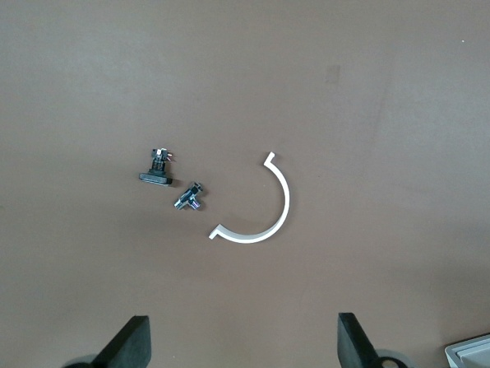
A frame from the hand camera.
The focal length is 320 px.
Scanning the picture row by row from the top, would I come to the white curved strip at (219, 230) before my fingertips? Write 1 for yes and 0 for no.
1

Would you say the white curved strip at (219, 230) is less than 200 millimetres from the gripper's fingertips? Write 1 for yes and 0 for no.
0

